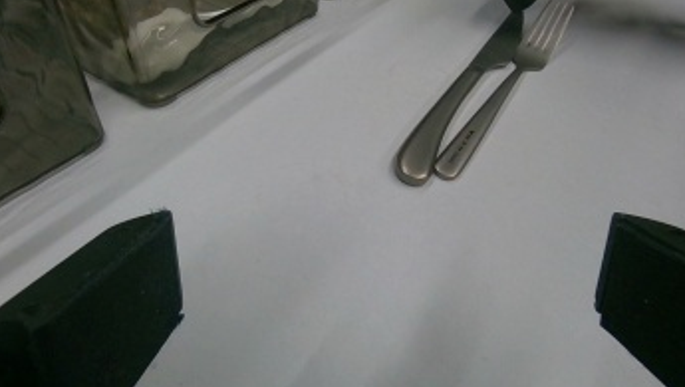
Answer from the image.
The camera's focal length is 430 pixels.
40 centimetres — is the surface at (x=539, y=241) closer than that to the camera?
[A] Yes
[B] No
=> A
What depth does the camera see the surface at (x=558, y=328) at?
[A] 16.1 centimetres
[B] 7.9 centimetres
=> A
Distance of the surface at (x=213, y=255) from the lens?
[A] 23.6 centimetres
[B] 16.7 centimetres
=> B
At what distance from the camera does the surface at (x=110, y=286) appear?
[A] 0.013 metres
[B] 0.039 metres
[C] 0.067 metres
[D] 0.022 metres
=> C
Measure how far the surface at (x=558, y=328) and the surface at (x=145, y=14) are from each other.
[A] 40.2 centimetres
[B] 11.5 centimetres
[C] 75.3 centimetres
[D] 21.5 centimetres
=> D
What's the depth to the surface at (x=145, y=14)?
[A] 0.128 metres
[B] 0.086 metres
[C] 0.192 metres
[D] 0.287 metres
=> C
